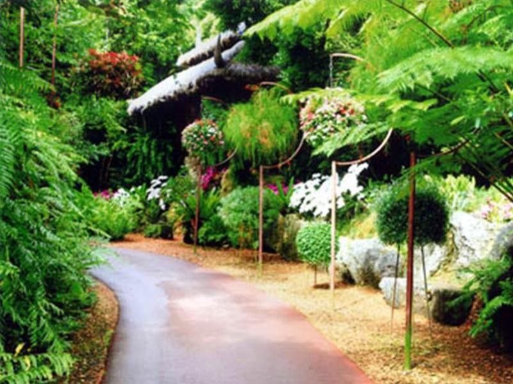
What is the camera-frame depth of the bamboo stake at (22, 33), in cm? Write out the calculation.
Edge pixels: (22, 6), (21, 67)
True span across the view ≈ 34.7 cm
Span in pixels = √((22 - 21)² + (67 - 6)²) = 61 px
Focal length ≈ 580 px
Depth = focal length · true span / span in pixels = 580 · 34.7 / 61 = 329.9 cm
